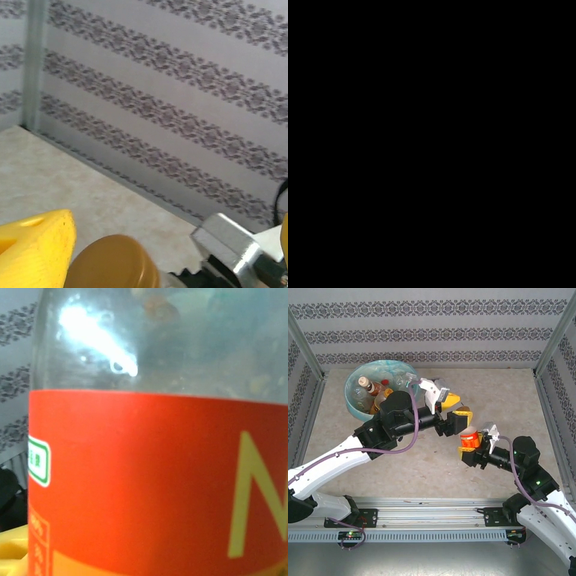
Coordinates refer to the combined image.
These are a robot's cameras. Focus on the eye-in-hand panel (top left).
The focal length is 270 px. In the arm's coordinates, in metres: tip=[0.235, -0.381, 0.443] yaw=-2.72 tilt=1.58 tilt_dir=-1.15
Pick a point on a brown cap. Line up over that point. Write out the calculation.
Brown cap: pixel (109, 263)
Spot straight below the gripper: (152, 280)
Error right in the picture: about -0.018 m
Error up in the picture: about 0.008 m
Picture right, in the arm's axes = (cos(yaw), sin(yaw)) = (cos(-2.72), sin(-2.72)) = (-0.912, -0.409)
Picture up, in the arm's axes = (-sin(yaw), cos(yaw)) = (0.409, -0.912)
Move = error right * picture right + error up * picture up = -0.018 * (-0.912, -0.409) + 0.008 * (0.409, -0.912) = (0.020, 0.000) m
Goal = tip + move = (0.235, -0.381) + (0.020, 0.000) = (0.255, -0.381) m
Distance to move = sqrt(0.020^2 + 0.000^2) = 0.02000 m
Lined up already (within 0.02 m)? 0.02000 >= 0.02, so no
